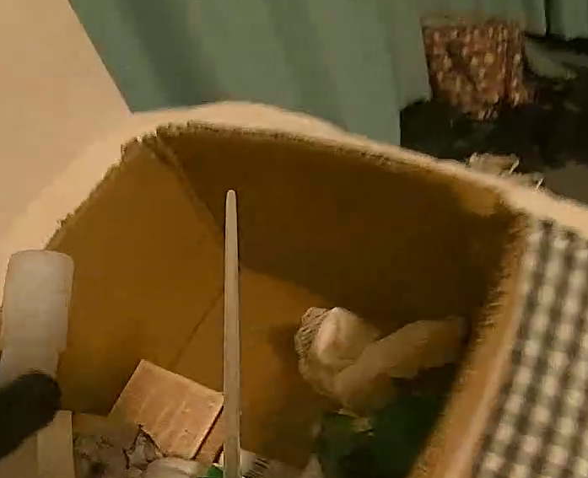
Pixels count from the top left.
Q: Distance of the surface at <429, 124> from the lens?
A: It's 131.4 cm away.
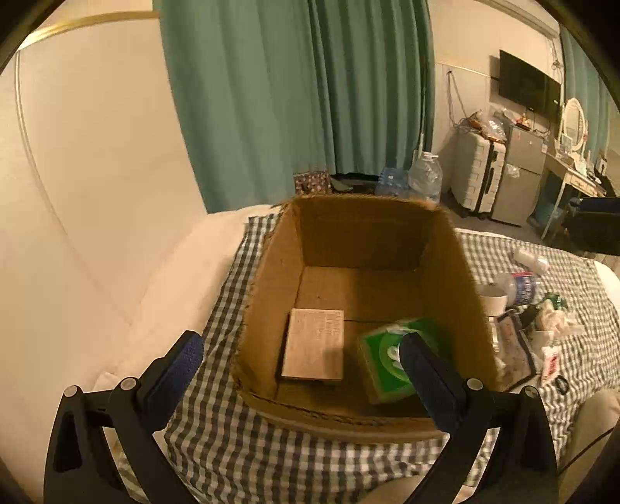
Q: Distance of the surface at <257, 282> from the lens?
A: It's 21.7 cm away.
